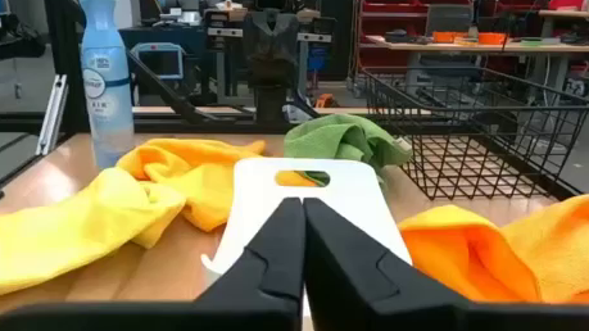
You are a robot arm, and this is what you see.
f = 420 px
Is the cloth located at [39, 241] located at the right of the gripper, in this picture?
no
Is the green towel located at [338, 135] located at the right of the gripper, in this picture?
yes
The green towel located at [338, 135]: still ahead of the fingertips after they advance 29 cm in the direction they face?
yes
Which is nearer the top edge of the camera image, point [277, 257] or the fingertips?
the fingertips
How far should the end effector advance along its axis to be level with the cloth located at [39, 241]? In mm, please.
approx. 233 mm
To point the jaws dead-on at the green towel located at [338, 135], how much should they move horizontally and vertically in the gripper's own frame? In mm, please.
right 83 mm, down 127 mm
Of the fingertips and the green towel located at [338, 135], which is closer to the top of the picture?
the green towel located at [338, 135]
